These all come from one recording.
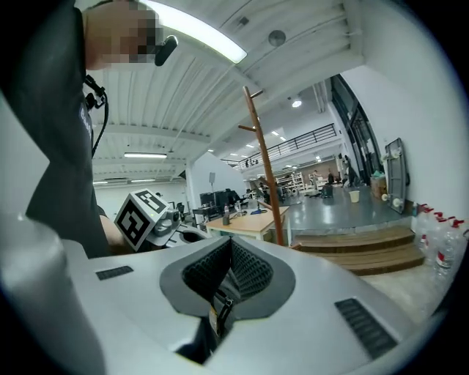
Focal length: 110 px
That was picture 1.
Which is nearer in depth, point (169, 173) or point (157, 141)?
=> point (157, 141)
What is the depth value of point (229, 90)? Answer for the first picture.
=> 1.60 m
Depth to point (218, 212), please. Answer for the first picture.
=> 3.24 m
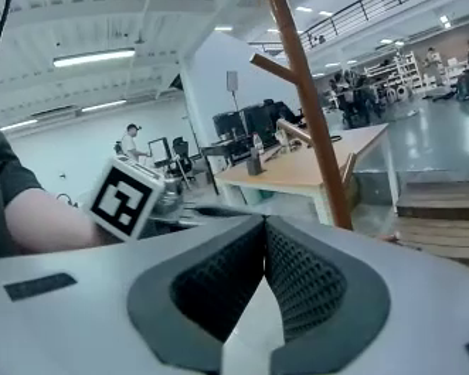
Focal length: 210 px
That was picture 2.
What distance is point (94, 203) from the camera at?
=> 0.21 m
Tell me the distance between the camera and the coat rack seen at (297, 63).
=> 0.28 m
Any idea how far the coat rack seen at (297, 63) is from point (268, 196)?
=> 2.82 m
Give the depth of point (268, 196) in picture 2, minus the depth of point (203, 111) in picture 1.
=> 1.04 m
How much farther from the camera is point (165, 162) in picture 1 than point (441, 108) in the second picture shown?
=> 1.54 m
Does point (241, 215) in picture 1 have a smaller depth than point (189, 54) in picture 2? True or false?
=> true
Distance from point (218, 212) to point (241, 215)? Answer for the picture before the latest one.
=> 1.61 m
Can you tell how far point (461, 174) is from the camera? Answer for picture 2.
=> 1.06 m
